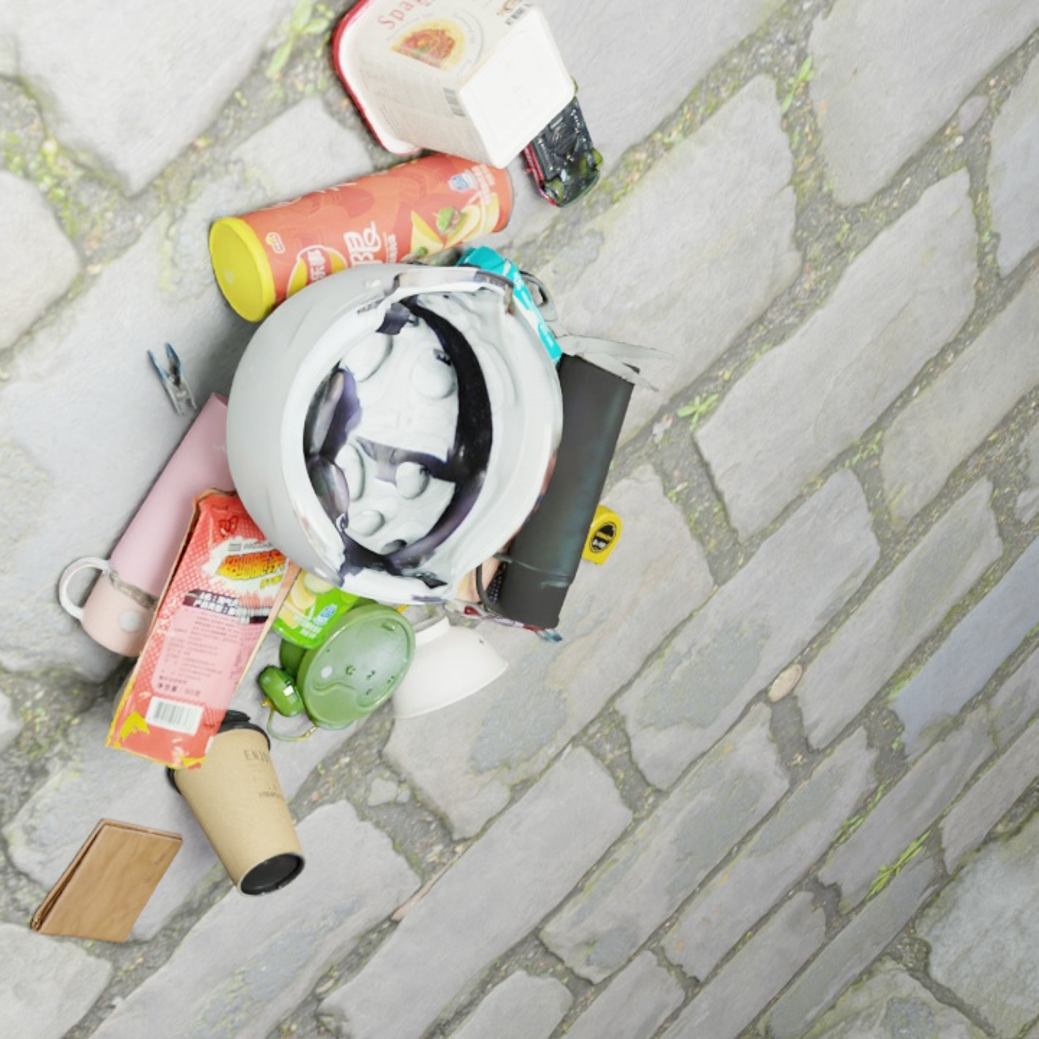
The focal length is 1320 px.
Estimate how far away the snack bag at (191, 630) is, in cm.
94.9
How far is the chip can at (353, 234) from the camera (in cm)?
92.5
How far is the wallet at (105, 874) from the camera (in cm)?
115.3
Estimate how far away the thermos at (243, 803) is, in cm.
111.2
